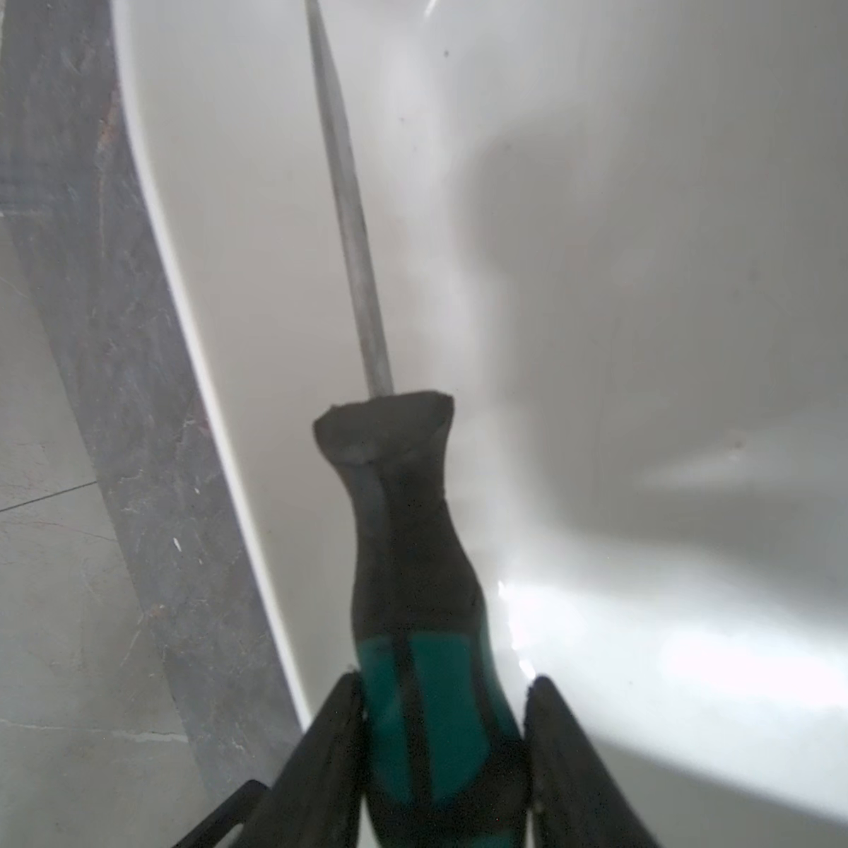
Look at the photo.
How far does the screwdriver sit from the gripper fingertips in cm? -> 2.4 centimeters
